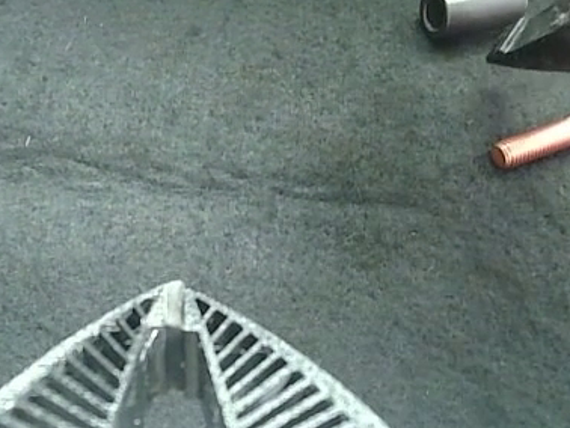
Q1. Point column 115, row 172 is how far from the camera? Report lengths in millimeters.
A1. 190 mm

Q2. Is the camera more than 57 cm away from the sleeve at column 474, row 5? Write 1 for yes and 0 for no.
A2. 0

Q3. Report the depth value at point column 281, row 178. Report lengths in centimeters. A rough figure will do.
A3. 20 cm

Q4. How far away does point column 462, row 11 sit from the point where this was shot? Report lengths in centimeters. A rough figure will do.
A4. 23 cm

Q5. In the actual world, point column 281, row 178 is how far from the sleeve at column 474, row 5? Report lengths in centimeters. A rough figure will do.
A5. 9 cm

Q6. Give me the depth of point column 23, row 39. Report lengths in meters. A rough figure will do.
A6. 0.20 m

